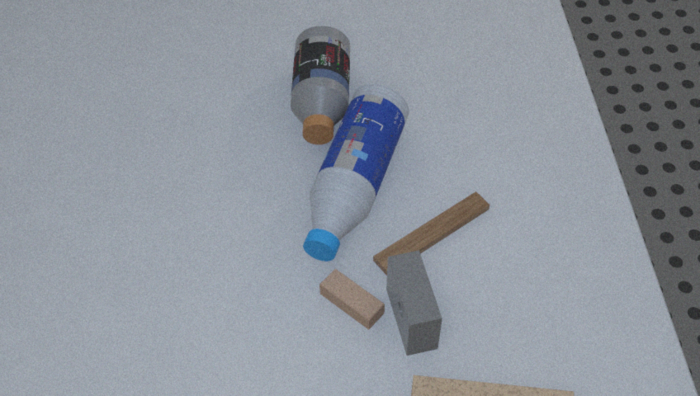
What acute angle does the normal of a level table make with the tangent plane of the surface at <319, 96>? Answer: Around 57°
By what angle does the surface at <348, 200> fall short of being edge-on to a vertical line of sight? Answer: Around 53°
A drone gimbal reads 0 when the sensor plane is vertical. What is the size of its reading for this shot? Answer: Around 53°
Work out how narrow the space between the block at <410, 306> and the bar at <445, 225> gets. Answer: Around 1.4 cm
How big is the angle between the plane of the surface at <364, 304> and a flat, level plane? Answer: Around 0°
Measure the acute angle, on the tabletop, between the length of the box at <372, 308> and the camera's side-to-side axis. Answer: Around 40°
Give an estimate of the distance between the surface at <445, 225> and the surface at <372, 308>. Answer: Around 11.6 cm
